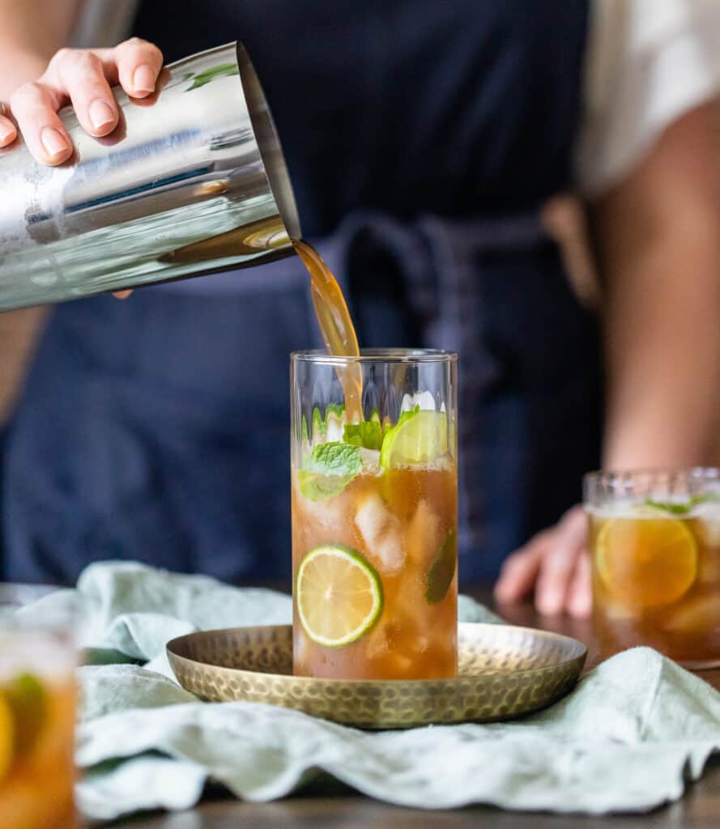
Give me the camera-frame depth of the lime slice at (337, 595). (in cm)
~83.8 cm
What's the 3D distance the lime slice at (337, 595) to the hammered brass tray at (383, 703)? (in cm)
~6.8 cm
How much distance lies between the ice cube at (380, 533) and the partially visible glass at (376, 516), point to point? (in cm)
~0.8 cm
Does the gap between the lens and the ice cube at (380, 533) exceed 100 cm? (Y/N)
N
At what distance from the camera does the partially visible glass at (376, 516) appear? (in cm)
~83.4 cm
